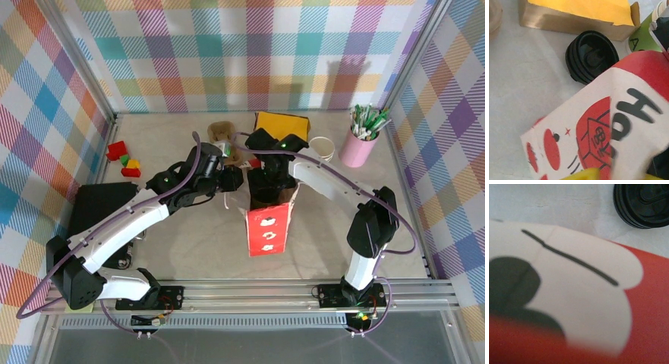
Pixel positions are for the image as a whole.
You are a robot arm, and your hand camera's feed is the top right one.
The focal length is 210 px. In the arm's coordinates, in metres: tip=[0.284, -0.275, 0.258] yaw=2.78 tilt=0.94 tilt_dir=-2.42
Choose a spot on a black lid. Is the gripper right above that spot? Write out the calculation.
Black lid: pixel (592, 55)
Going straight down, the gripper lands at: (513, 175)
Error right in the picture ≈ 0.095 m
Error up in the picture ≈ 0.191 m
Picture right, in the arm's axes = (cos(yaw), sin(yaw)) = (cos(2.78), sin(2.78)) = (-0.935, 0.354)
Picture up, in the arm's axes = (-sin(yaw), cos(yaw)) = (-0.354, -0.935)
Move = error right × picture right + error up × picture up = 0.095 × (-0.935, 0.354) + 0.191 × (-0.354, -0.935) = (-0.156, -0.145) m
Goal = tip + move = (0.284, -0.275) + (-0.156, -0.145) = (0.128, -0.420) m
Distance to move = √((-0.156)² + (-0.145)²) = 0.213 m
Lined up (within 0.02 m)? 0.213 ≥ 0.02, so no
